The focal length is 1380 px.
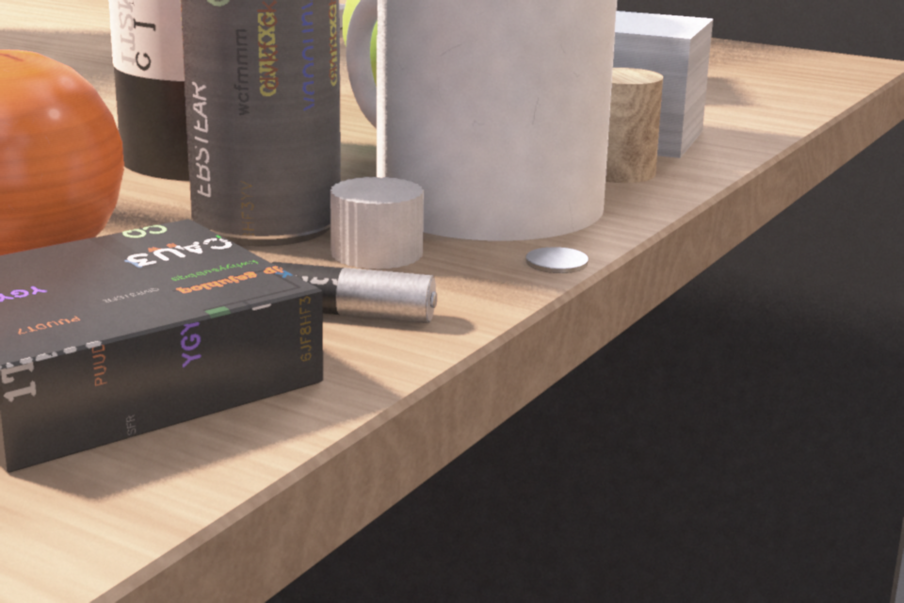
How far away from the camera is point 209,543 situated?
300mm

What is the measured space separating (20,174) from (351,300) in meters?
0.104

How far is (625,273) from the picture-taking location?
474 millimetres

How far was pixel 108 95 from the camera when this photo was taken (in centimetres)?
67.7

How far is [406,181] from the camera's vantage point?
18.57 inches

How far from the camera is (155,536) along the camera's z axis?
297mm

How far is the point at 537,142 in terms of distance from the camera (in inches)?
18.67

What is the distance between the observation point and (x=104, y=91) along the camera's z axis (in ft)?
2.245

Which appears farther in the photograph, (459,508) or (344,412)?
(459,508)

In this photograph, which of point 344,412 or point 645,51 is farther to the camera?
point 645,51

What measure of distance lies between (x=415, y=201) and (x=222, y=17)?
8.6cm

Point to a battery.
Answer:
[370, 292]

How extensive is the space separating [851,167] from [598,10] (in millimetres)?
529

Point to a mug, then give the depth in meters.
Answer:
(491, 109), 0.468 meters

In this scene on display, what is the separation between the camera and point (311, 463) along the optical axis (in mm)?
331

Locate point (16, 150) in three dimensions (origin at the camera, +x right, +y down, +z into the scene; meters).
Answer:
(-0.128, -0.044, 0.404)

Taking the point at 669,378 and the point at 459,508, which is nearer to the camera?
the point at 669,378

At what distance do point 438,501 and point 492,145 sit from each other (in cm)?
80.4

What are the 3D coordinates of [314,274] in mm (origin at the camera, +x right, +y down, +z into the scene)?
(-41, -8, 411)
